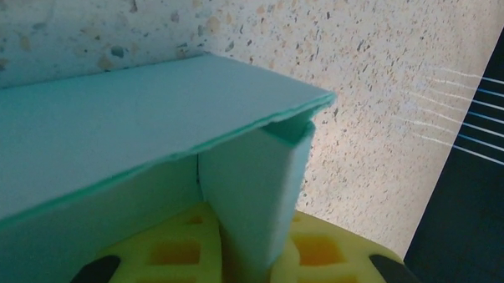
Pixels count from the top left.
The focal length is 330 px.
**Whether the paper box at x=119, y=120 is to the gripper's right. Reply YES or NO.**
NO

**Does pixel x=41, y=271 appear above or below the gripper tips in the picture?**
below

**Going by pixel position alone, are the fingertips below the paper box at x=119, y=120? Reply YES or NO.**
YES

